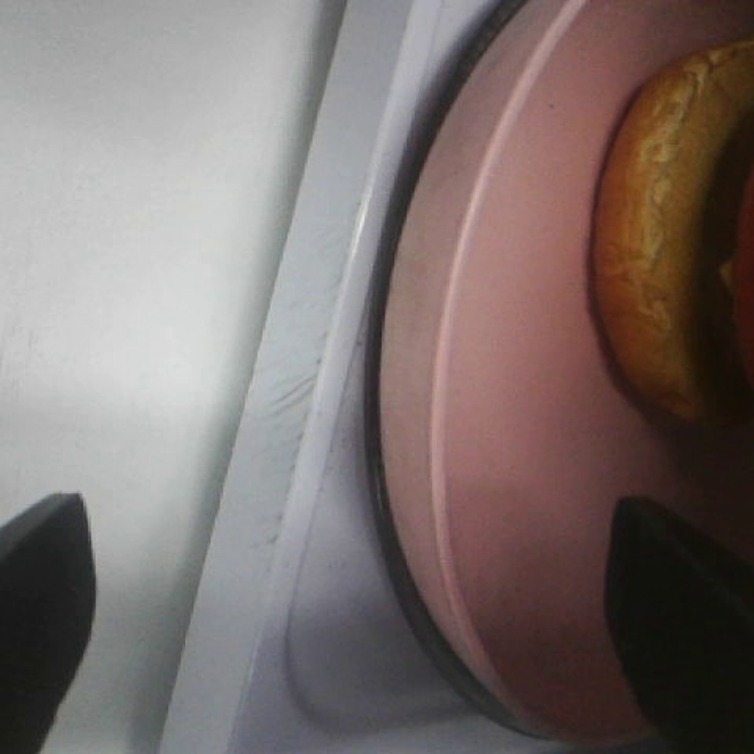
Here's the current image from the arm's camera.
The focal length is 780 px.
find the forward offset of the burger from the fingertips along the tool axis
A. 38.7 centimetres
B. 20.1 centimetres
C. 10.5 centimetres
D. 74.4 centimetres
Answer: C
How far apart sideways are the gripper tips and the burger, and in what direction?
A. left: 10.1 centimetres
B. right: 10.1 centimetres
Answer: B
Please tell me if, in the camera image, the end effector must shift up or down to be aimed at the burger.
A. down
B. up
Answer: B
